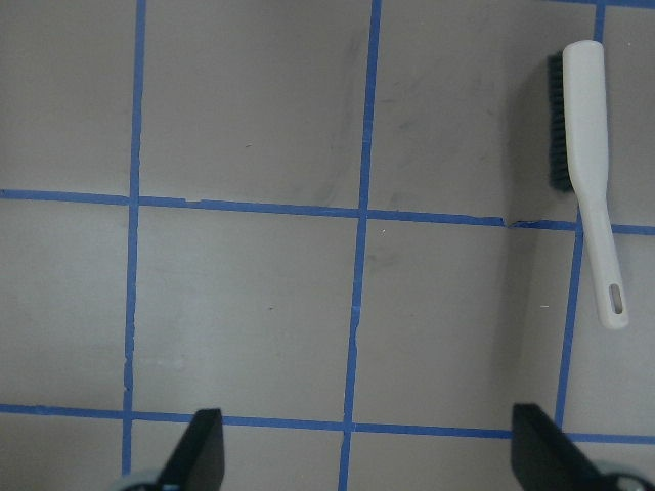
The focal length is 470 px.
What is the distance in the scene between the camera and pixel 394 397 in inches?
20.86

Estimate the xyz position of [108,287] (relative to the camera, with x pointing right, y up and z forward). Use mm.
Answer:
(-244, -50, 514)

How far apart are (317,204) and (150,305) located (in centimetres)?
21.3

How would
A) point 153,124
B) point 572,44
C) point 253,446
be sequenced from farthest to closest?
1. point 253,446
2. point 153,124
3. point 572,44

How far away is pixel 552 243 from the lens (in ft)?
1.702

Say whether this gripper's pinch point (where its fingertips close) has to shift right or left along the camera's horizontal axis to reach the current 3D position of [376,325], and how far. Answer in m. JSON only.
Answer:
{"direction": "right", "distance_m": 0.036}

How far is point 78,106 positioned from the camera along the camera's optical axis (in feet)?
1.628

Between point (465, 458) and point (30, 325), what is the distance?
1.663 ft

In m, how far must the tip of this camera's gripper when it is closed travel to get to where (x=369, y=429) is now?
0.403

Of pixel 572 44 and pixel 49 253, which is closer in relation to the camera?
pixel 572 44

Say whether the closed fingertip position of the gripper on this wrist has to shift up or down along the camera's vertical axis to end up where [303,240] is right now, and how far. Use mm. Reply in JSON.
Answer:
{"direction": "up", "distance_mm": 62}

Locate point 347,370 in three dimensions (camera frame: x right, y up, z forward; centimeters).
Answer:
(1.5, -14.3, 52.7)

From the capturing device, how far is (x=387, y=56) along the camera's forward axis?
0.498 m

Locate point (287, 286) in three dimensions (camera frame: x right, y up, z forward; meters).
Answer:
(-0.051, -0.049, 0.518)

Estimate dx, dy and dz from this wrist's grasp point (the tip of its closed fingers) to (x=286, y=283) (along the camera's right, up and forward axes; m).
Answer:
(-0.063, 0.015, 0.358)

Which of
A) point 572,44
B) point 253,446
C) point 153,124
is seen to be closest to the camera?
point 572,44

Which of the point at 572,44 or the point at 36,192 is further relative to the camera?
the point at 36,192

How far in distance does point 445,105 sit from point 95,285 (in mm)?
425

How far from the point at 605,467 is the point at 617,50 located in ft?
1.533

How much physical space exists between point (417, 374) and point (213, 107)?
36.5cm

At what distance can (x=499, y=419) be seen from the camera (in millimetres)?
534

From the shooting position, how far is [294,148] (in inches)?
19.88

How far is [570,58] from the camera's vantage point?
45.4 centimetres

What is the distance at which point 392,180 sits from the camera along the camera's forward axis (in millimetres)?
510

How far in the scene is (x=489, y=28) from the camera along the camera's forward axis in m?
0.498

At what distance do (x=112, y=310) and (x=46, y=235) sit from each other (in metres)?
0.106
